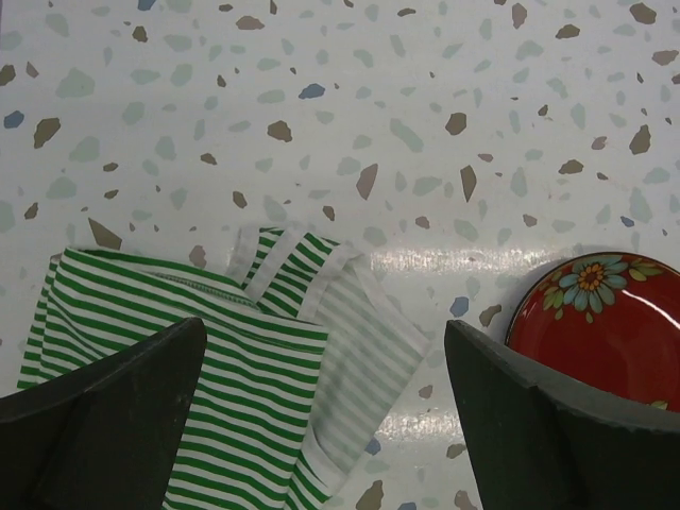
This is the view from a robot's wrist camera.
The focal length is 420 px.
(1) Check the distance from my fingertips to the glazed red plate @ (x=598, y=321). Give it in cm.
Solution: 23.3
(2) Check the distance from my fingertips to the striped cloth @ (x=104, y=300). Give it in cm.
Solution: 18.3
